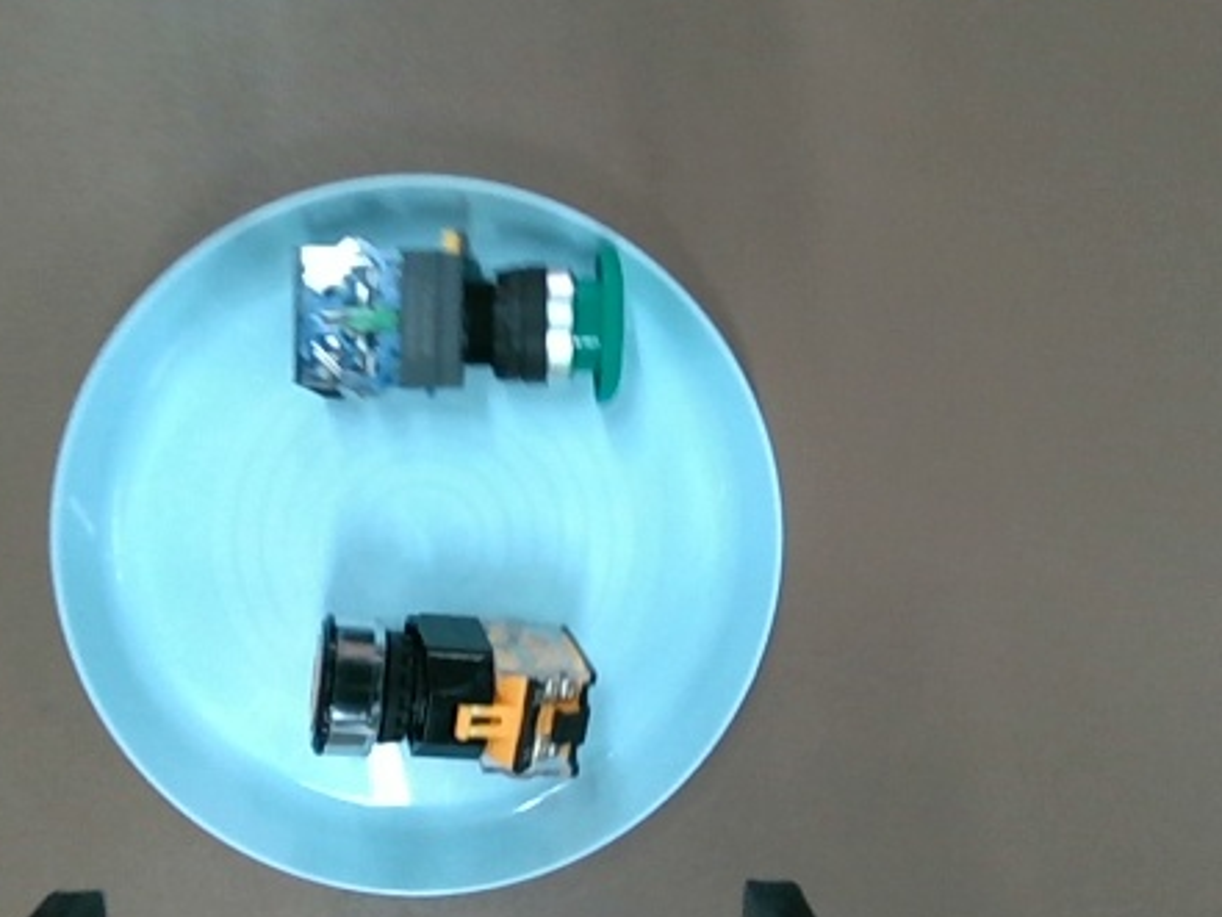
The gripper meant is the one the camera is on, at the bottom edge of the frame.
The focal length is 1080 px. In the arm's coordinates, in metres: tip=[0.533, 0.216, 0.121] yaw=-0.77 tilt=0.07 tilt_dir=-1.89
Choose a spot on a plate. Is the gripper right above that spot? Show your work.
Plate: at (688, 552)
Spot straight below the gripper: (443, 706)
Gap right in the image: about 0.065 m
Gap up in the image: about 0.028 m
Image right, in the arm's axes = (cos(yaw), sin(yaw)) = (cos(-0.77), sin(-0.77)) = (0.718, -0.696)
Image up, in the arm's axes = (-sin(yaw), cos(yaw)) = (0.696, 0.718)
Move = gap right * image right + gap up * image up = 0.065 * (0.718, -0.696) + 0.028 * (0.696, 0.718) = (0.066, -0.025) m
Goal = tip + move = (0.533, 0.216) + (0.066, -0.025) = (0.599, 0.191) m
Length of the move = sqrt(0.066^2 + (-0.025)^2) = 0.071 m
Lined up (within 0.02 m)? 0.071 >= 0.02, so no
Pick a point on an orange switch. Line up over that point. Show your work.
Orange switch: at (450, 691)
Spot straight below the gripper: (443, 706)
Gap right in the image: about 0.001 m
Gap up in the image: about 0.004 m
Image right, in the arm's axes = (cos(yaw), sin(yaw)) = (cos(-0.77), sin(-0.77)) = (0.718, -0.696)
Image up, in the arm's axes = (-sin(yaw), cos(yaw)) = (0.696, 0.718)
Move = gap right * image right + gap up * image up = 0.001 * (0.718, -0.696) + 0.004 * (0.696, 0.718) = (0.004, 0.002) m
Goal = tip + move = (0.533, 0.216) + (0.004, 0.002) = (0.537, 0.218) m
Length of the move = sqrt(0.004^2 + 0.002^2) = 0.004 m
Lined up before the move (within 0.02 m)? 0.004 < 0.02, so yes
